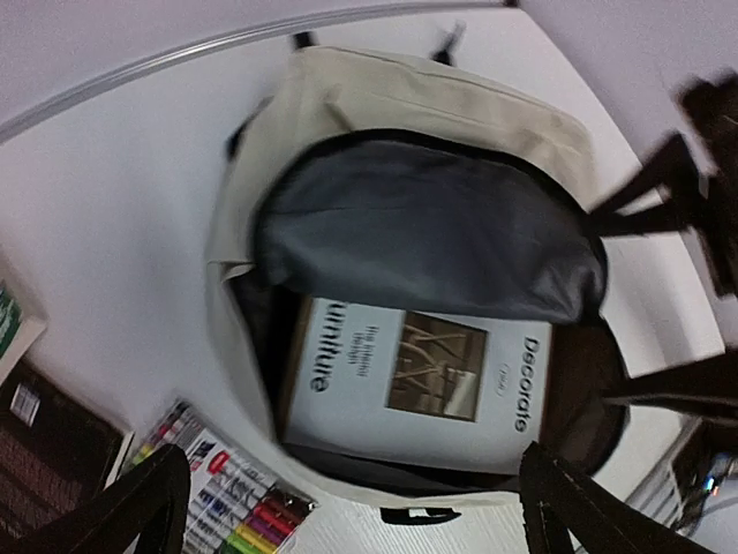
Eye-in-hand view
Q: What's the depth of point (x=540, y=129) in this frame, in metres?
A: 0.35 metres
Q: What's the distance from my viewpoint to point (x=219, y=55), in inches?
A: 16 inches
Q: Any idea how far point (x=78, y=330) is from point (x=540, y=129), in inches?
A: 19 inches
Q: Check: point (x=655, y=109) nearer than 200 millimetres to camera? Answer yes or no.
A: no
